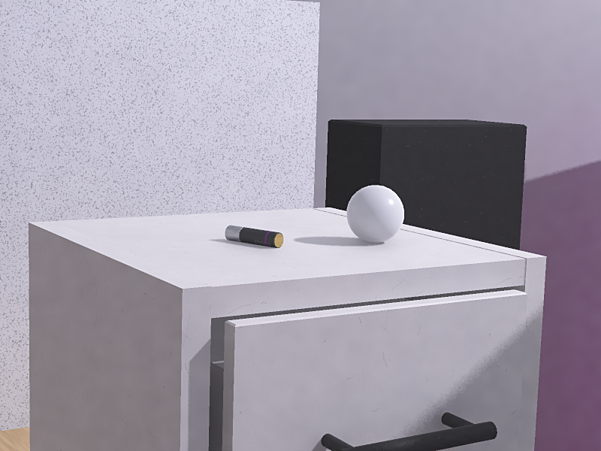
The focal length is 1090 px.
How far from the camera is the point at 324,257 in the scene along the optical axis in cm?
69.0

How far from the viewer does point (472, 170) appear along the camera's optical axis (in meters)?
1.938

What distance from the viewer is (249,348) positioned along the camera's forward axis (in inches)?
23.27

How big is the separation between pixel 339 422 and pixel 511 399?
133 millimetres

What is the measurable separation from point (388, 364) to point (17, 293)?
0.855 metres

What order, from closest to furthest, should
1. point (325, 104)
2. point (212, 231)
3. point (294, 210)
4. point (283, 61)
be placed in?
point (212, 231), point (294, 210), point (283, 61), point (325, 104)

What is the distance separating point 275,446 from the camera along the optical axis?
60.9 centimetres

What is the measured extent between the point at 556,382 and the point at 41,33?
6.358 feet

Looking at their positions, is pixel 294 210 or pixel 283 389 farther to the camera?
pixel 294 210

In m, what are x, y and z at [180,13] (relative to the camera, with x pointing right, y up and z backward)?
(-0.160, 0.283, -1.454)

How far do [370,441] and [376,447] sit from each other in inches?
1.58

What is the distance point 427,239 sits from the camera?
0.776 metres

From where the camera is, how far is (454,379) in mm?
673

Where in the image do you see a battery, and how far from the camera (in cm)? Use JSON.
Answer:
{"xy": [254, 236], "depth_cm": 72.5}

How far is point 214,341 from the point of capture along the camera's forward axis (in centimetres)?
88.3

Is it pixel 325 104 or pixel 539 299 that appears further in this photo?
pixel 325 104

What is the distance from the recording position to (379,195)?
29.00 inches

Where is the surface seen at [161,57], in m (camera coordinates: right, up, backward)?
(-0.185, 0.224, -1.449)
